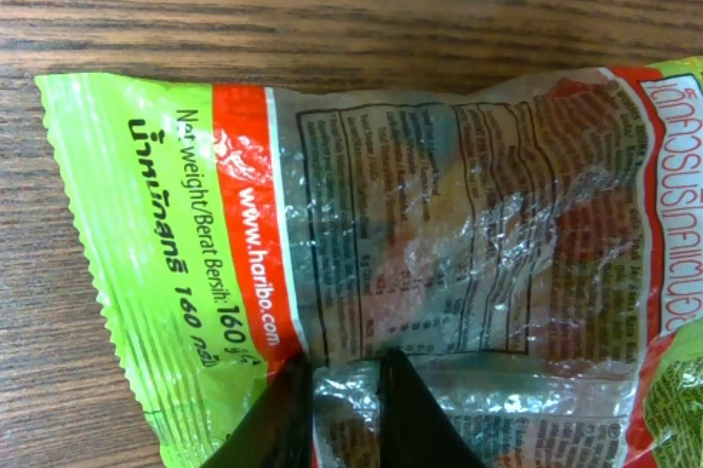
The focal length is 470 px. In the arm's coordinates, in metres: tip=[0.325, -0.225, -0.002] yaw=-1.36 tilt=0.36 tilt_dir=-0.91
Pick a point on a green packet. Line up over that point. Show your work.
Green packet: at (532, 230)
Where the gripper would land: (342, 376)
Offset right in the image ≈ 0.031 m
Offset up in the image ≈ 0.033 m
Image right, in the arm's axes = (cos(yaw), sin(yaw)) = (cos(-1.36), sin(-1.36)) = (0.209, -0.978)
Image up, in the arm's axes = (-sin(yaw), cos(yaw)) = (0.978, 0.209)
Move = offset right × image right + offset up × image up = 0.031 × (0.209, -0.978) + 0.033 × (0.978, 0.209) = (0.039, -0.023) m
Target = tip + move = (0.325, -0.225) + (0.039, -0.023) = (0.364, -0.248) m
Length of the move = √(0.039² + (-0.023)²) = 0.045 m
Lined up before the move (within 0.02 m)? 0.045 ≥ 0.02, so no
